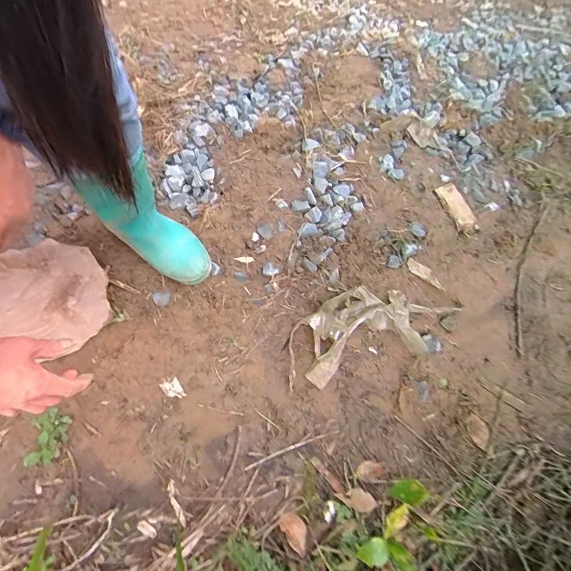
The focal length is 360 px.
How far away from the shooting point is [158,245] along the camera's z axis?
2.093 feet

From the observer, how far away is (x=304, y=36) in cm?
106.9

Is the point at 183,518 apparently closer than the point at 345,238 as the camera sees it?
Yes

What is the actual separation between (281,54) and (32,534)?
1.166m

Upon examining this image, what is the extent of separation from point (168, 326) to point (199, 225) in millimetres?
209

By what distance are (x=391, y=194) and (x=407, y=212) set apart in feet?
0.192

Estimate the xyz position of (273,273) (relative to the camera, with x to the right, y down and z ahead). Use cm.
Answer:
(-2.4, -2.4, 71.7)

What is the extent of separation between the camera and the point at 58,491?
21.64 inches

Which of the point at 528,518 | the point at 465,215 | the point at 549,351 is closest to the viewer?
the point at 528,518

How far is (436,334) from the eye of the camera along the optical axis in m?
0.757

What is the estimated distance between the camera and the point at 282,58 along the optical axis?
103.9 cm

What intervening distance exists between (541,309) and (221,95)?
910mm

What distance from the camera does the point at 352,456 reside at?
0.624m

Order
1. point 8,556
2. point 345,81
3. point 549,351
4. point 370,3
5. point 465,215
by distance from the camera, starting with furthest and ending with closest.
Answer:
point 370,3 > point 345,81 > point 465,215 > point 549,351 > point 8,556

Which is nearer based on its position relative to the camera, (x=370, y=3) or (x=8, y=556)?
(x=8, y=556)

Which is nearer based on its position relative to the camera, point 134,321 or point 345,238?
point 134,321

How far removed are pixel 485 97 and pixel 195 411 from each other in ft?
3.662

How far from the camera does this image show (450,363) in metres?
0.738

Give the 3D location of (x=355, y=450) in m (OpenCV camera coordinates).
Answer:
(0.121, 0.287, 0.631)

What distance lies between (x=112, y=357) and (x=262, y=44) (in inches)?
36.23

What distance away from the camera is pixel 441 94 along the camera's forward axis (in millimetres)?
1022

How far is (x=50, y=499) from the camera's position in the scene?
0.541m

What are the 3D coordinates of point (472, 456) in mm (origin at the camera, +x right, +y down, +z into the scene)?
(335, 307, 653)
